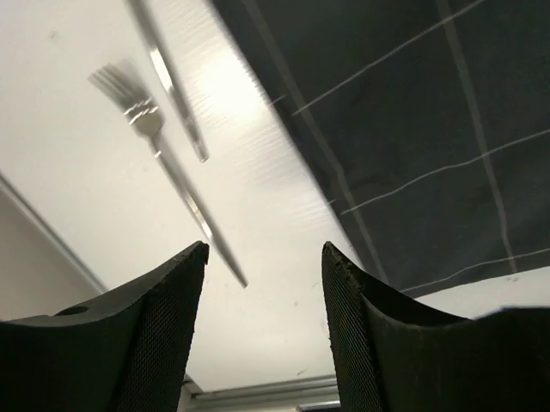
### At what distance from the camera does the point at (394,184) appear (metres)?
Approx. 0.246 metres.

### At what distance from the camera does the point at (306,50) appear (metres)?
Approx. 0.211 metres.

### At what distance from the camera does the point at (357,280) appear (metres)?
Approx. 0.100 metres.

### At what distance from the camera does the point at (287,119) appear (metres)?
Approx. 0.238 metres.

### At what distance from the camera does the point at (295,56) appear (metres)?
Approx. 0.214 metres.

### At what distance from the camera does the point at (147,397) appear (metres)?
Approx. 0.085 metres.

